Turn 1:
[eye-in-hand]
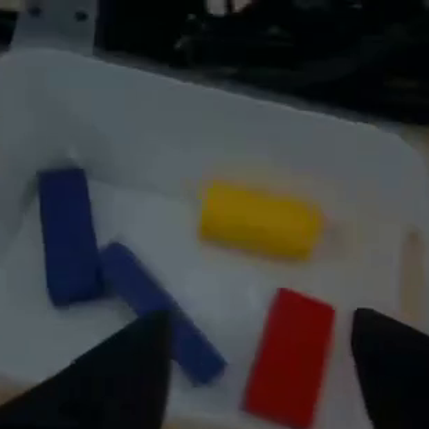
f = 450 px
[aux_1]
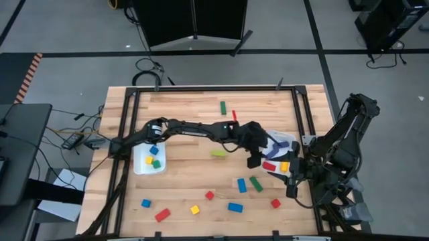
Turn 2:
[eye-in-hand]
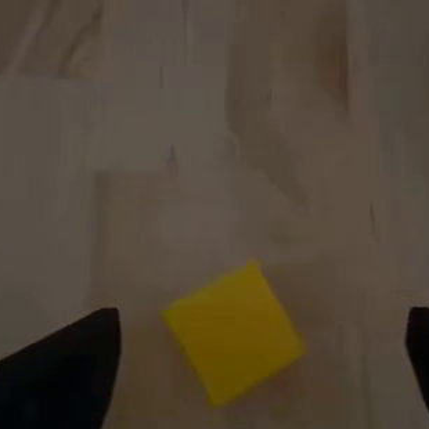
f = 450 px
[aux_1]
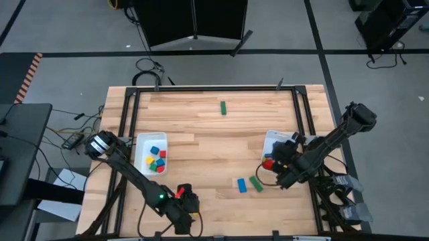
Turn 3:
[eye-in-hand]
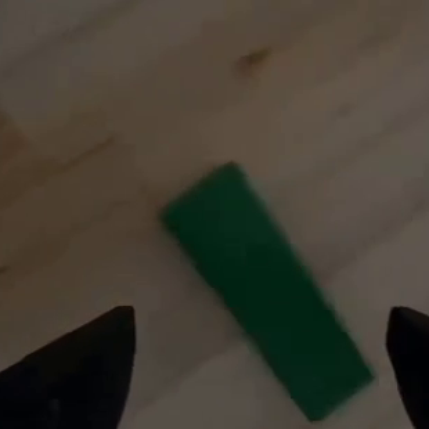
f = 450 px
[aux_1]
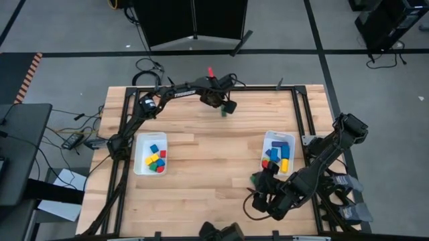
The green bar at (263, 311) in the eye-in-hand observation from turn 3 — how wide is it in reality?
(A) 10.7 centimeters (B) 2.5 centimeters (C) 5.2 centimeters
(B)

